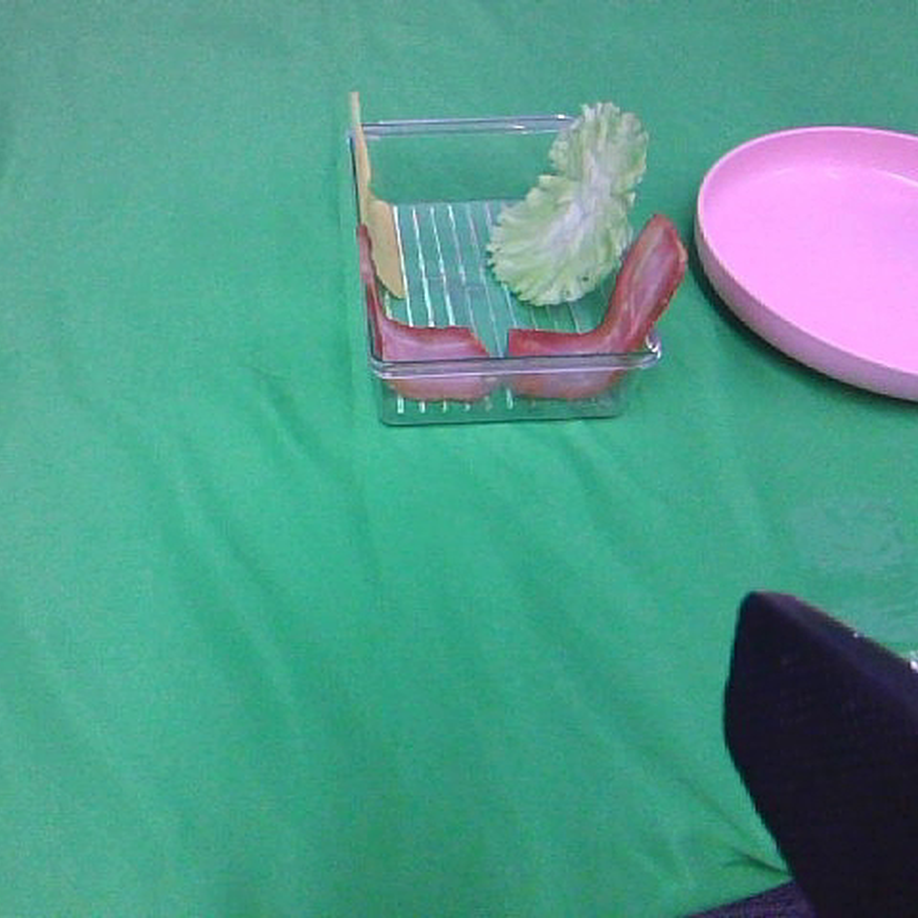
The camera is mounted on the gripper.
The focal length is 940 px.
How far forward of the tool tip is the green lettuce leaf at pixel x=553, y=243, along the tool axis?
about 401 millimeters
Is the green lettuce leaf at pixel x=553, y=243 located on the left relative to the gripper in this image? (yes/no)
no
